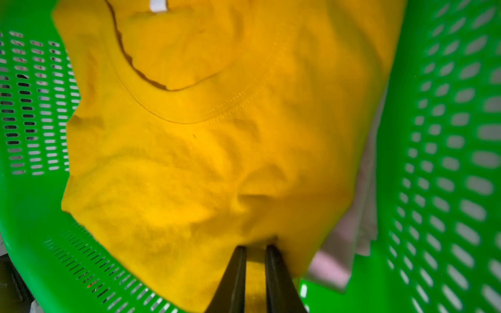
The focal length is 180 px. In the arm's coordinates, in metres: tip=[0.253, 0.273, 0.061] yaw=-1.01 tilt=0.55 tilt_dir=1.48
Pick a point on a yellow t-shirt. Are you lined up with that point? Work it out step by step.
Yellow t-shirt: at (216, 135)
Going straight down, the gripper lands at: (252, 255)
Offset right in the picture: about -0.027 m
Offset up in the picture: about 0.060 m
Picture right, in the arm's axes = (cos(yaw), sin(yaw)) = (cos(-1.01), sin(-1.01)) = (0.532, -0.847)
Picture up, in the arm's axes = (-sin(yaw), cos(yaw)) = (0.847, 0.532)
Move = offset right * picture right + offset up * picture up = -0.027 * (0.532, -0.847) + 0.060 * (0.847, 0.532) = (0.036, 0.055) m
Goal = tip + move = (0.253, 0.273) + (0.036, 0.055) = (0.289, 0.328) m
Length of the move = sqrt(0.036^2 + 0.055^2) = 0.066 m
Lined up (within 0.02 m)? 0.066 >= 0.02, so no
